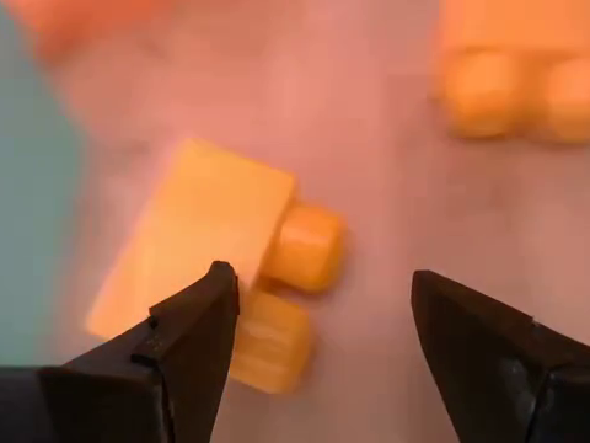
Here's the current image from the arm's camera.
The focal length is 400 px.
In camera coordinates, the point at <236, 131> has a depth of 15 cm.
Relative to the camera, the point at <296, 357> sits at a depth of 11 cm.
A string stretched from the point at <504, 19> to the point at <258, 131> would measure 9 cm.
The distance from the camera to the point at <368, 51> is 16 cm.
The point at <515, 90> appears at a camera distance of 13 cm.
